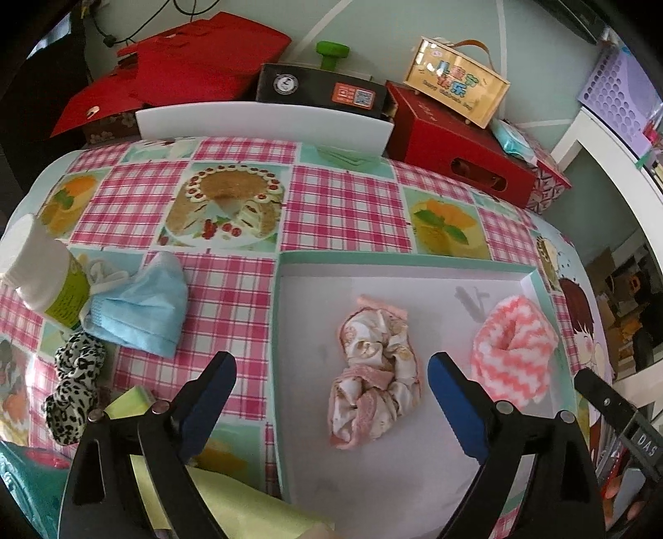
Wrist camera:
Input: How far away from the viewer does the spot at pixel 448,456 sit? Answer in mm. Leave out the unit.
Output: 148
Input: How far away from the viewer does the spot at pixel 196,169 sit? Answer in mm. Leave out the unit.
Output: 233
Input: How far away from the viewer does the spot at pixel 156,192 sit? Answer in mm. Leave out the unit.
Output: 212
Input: How far away from the viewer does the spot at pixel 352,376 sit? Answer in mm. Leave out the unit.
Output: 141
Input: How far away from the viewer does the spot at pixel 278,134 sit? Answer in mm. Leave out the unit.
Output: 312
Input: How far away from the viewer does the spot at pixel 452,479 sit? Answer in mm. Leave out the unit.
Output: 139
